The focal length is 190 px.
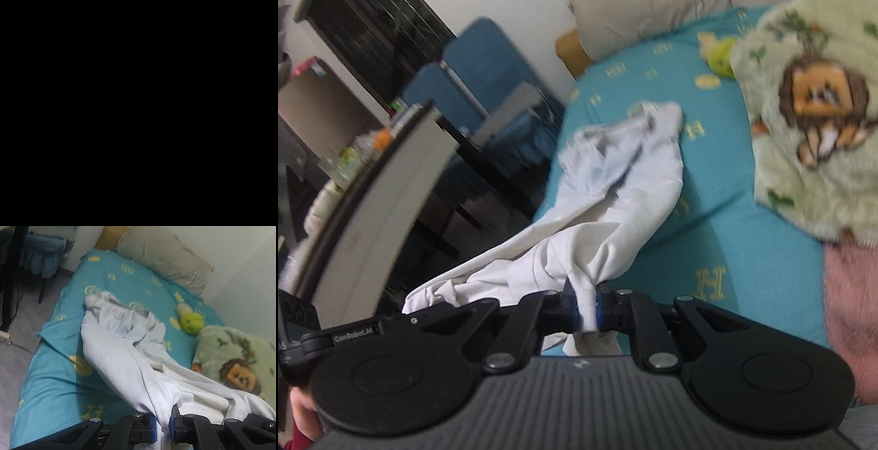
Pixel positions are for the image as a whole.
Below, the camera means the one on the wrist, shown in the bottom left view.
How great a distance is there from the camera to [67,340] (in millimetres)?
492

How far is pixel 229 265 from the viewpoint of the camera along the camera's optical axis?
4.532 ft

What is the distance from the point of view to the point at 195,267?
1.205 metres

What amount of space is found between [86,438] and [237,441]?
6.6cm

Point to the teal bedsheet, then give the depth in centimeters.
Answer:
[57, 380], 40.0 centimeters

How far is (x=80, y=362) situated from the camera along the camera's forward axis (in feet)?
1.498

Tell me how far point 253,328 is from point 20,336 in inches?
56.15

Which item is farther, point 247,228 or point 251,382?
point 247,228

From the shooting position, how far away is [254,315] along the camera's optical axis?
1147 mm

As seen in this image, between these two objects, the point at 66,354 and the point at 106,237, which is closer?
the point at 66,354

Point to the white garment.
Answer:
(120, 352)

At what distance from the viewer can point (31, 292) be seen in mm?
1101

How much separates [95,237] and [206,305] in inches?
37.28

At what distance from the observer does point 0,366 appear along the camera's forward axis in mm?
712

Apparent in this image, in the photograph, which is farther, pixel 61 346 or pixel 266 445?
pixel 61 346

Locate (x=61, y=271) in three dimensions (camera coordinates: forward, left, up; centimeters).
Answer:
(137.2, 61.3, 53.5)

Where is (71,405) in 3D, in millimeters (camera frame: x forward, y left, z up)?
(373, 146, -139)

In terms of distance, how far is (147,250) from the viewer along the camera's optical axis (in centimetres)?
111.1

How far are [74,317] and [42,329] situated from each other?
11.3cm
